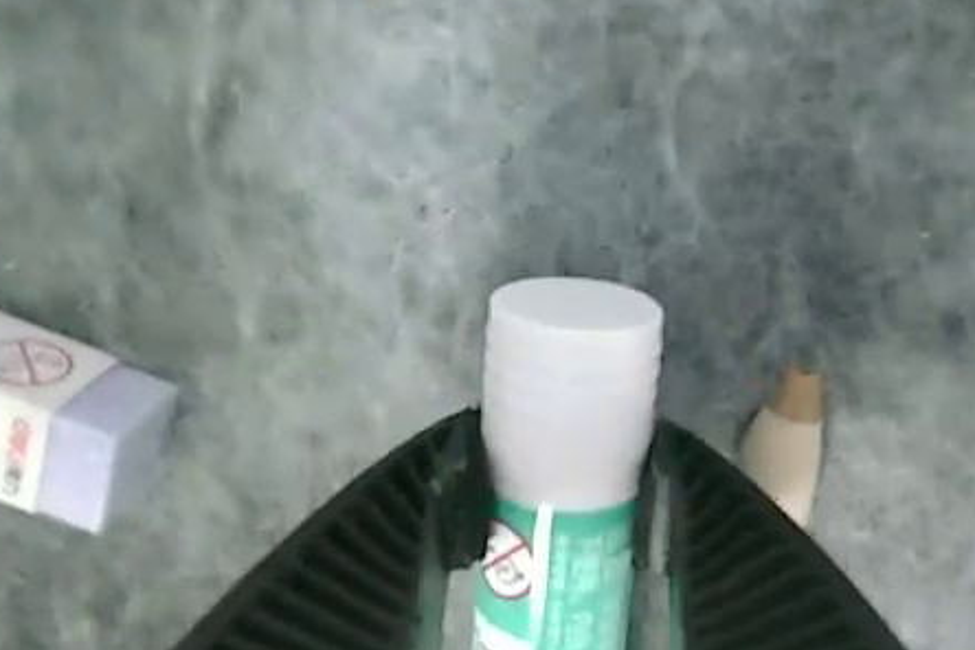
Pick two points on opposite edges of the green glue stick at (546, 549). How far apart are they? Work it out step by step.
Real span ~ 1.7 cm
Edge pixels: (488, 545), (631, 555)
Span in the image = sqrt((631 - 488)**2 + (555 - 545)**2) = 143 px
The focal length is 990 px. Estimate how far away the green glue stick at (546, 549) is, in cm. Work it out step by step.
Distance from the camera = focal length * real span / span in the image = 990 * 1.7 / 143 = 11.8 cm
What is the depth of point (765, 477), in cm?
13.0
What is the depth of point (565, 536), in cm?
11.5
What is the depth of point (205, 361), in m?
0.13
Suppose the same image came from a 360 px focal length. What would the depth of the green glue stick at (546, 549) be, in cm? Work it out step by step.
Distance from the camera = focal length * real span / span in the image = 360 * 1.7 / 143 = 4.3 cm
